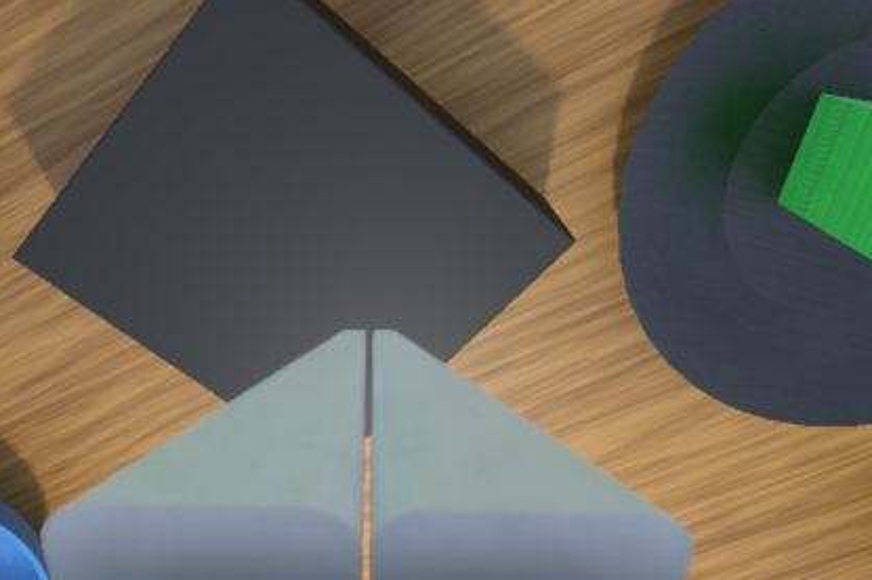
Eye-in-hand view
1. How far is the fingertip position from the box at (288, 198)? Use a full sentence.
Right now, the box at (288, 198) is 105 millimeters from the gripper tips.
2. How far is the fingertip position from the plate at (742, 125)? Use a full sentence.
Right now, the plate at (742, 125) is 188 millimeters from the gripper tips.
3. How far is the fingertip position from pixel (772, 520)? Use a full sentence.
Right now, pixel (772, 520) is 294 millimeters from the gripper tips.
